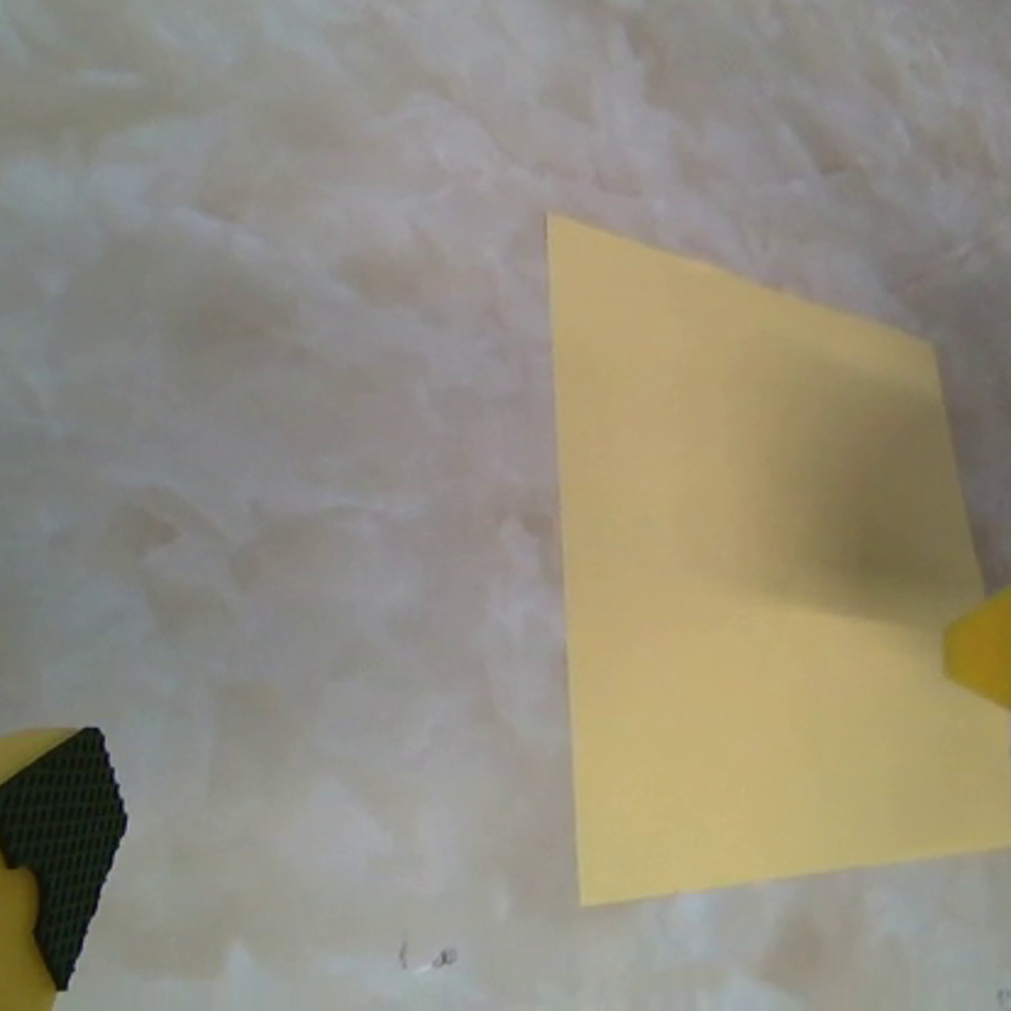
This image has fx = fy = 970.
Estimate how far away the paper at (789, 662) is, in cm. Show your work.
Real size ~ 18.8 cm
Edges: (772, 293), (800, 874)
Apparent size = sqrt((800 - 772)**2 + (874 - 293)**2) = 582 px
Distance from the camera = focal length * real size / apparent size = 970 * 18.8 / 582 = 31.3 cm
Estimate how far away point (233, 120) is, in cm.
23.9
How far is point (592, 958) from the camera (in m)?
0.223
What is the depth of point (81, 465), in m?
0.193
